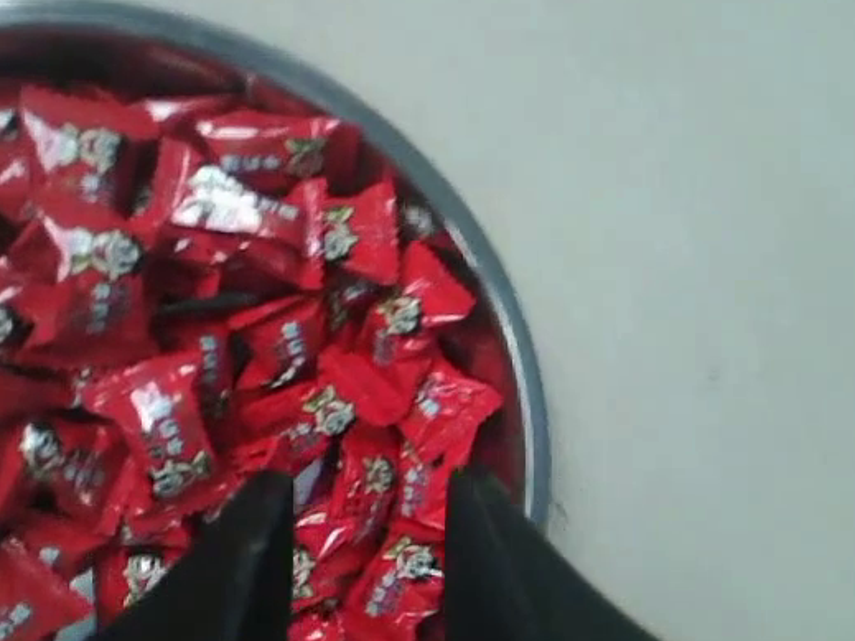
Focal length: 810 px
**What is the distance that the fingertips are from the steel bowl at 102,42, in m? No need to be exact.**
About 0.14 m from the steel bowl at 102,42.

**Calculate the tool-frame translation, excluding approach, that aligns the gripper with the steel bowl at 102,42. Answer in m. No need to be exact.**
The gripper should go 0.06 m left and 0.06 m up.

